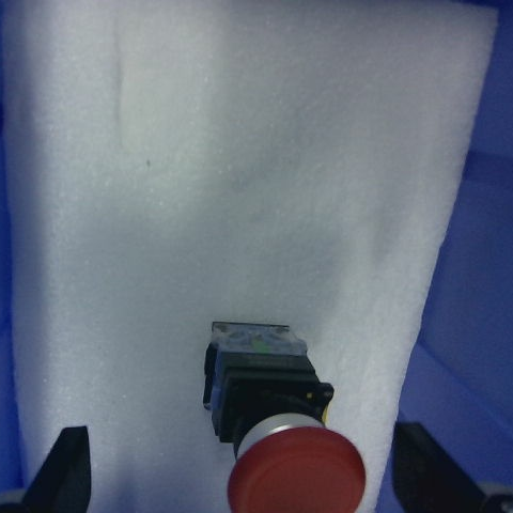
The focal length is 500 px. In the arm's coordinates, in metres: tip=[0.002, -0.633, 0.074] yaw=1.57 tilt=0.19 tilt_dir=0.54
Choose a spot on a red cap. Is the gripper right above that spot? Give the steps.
Red cap: at (294, 475)
Going straight down, the gripper lands at: (236, 436)
Offset right in the picture: about 0.010 m
Offset up in the picture: about 0.009 m, after correcting for the viewing angle (in raw pixels, the point is below the landing spot)
Picture right, in the arm's axes = (cos(yaw), sin(yaw)) = (cos(1.57), sin(1.57)) = (0.001, 1.000)
Picture up, in the arm's axes = (-sin(yaw), cos(yaw)) = (-1.000, 0.001)
Move = offset right * picture right + offset up * picture up = 0.010 * (0.001, 1.000) + 0.009 * (-1.000, 0.001) = (-0.009, 0.010) m
Goal = tip + move = (0.002, -0.633) + (-0.009, 0.010) = (-0.007, -0.623) m
Distance to move = sqrt((-0.009)^2 + 0.010^2) = 0.013 m
Lined up (within 0.02 m)? 0.013 < 0.02, so yes
